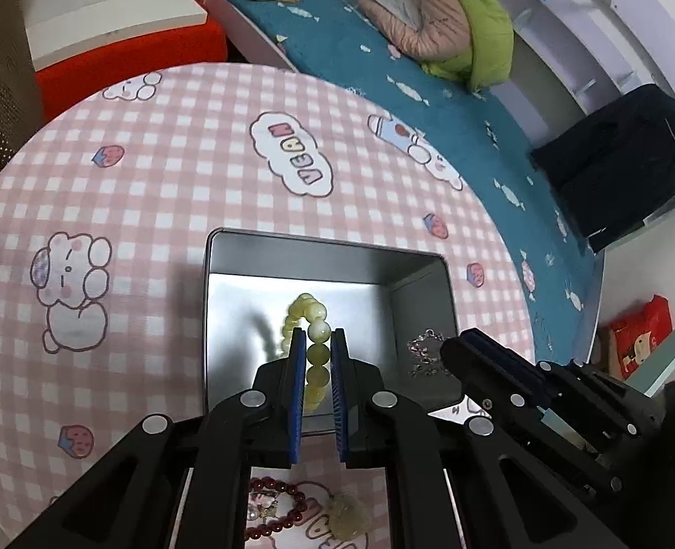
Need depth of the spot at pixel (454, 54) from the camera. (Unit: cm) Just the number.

96.4

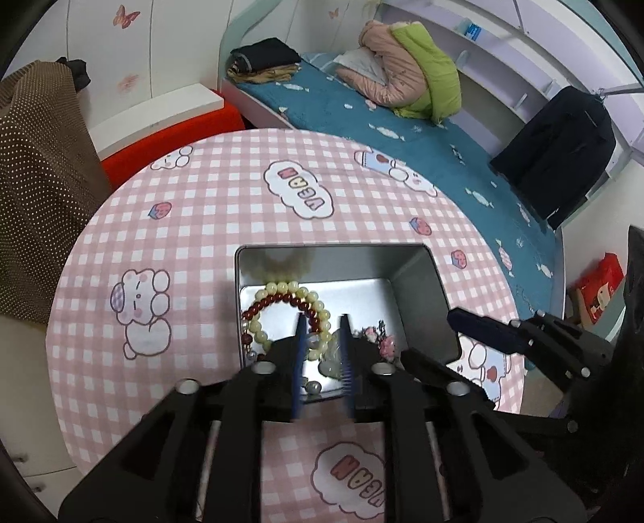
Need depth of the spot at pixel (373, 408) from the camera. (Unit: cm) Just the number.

6.2

